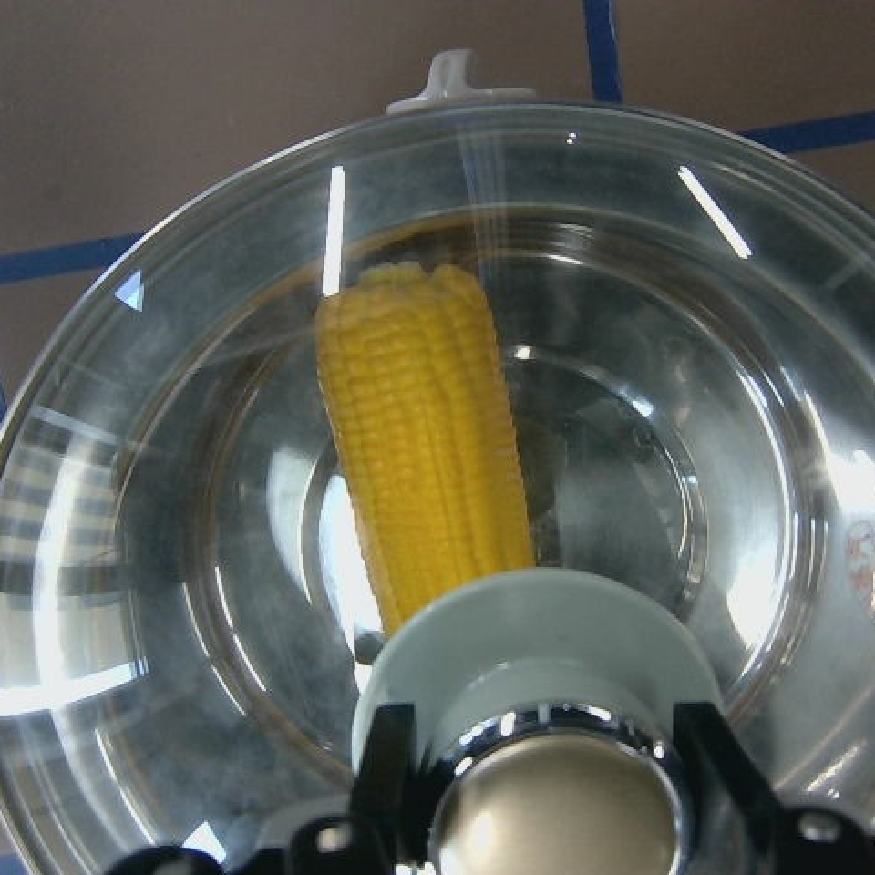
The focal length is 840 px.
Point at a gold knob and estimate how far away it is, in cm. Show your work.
Pixel: (562, 812)
Edge pixels: (442, 802), (671, 802)
Size in the image = 671 - 442 = 229 px
Actual size ≈ 3.6 cm
Distance from the camera = focal length · actual size / size in the image = 840 · 3.6 / 229 = 13.2 cm
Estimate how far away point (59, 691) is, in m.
0.199
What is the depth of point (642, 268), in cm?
23.2
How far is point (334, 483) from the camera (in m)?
0.268
